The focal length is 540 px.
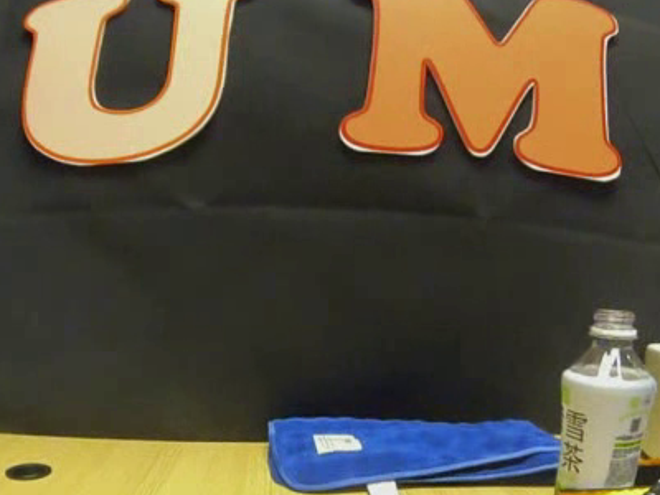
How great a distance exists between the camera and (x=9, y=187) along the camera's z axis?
1.907 ft

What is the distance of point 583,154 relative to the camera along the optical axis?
587 mm

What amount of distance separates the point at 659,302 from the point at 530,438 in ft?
0.892

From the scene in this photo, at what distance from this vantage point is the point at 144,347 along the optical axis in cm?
60.5

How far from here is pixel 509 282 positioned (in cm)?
59.8

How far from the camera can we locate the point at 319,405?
24.25 inches

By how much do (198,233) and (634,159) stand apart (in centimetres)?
54.4

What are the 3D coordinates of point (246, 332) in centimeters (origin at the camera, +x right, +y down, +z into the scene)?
(-9.9, 11.2, 61.2)

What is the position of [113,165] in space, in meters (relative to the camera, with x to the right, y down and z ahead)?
(-0.258, -0.124, 0.602)

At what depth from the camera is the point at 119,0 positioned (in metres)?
0.605

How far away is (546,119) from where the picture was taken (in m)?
0.592

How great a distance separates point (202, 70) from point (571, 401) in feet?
1.856

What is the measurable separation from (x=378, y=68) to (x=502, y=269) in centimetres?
31.0

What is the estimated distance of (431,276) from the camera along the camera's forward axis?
605mm

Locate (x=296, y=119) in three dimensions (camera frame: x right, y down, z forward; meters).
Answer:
(-0.039, -0.174, 0.612)

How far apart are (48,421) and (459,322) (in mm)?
550

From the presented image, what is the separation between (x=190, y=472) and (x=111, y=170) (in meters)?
0.415

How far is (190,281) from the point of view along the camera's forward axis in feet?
1.997
